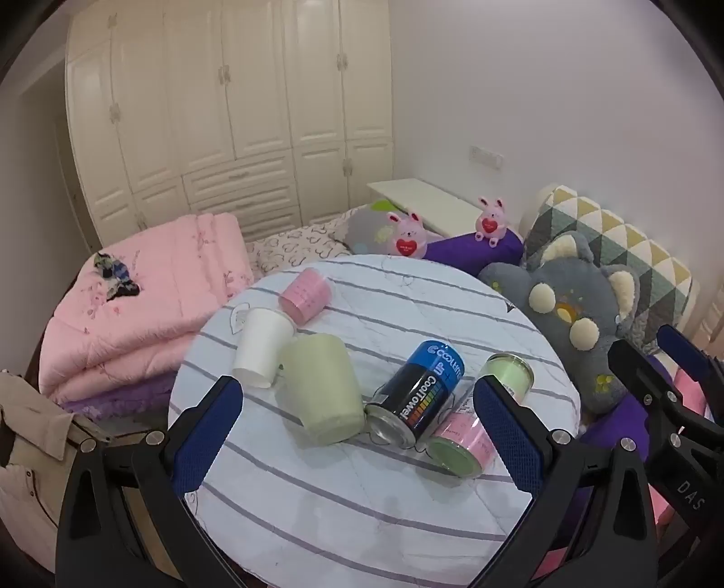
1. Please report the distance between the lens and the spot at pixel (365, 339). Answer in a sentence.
The depth of the spot at pixel (365, 339) is 389 mm.
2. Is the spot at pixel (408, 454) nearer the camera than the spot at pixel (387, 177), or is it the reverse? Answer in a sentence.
Weighing the spot at pixel (408, 454) against the spot at pixel (387, 177) for camera distance, the nearer is the spot at pixel (408, 454).
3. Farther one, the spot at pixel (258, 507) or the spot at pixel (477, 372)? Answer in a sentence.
In this photo, of the spot at pixel (258, 507) and the spot at pixel (477, 372), the more distant one is the spot at pixel (477, 372).
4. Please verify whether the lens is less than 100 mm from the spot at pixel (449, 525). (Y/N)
N
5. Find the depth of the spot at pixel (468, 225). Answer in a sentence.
The estimated depth of the spot at pixel (468, 225) from the camera is 1224 mm.
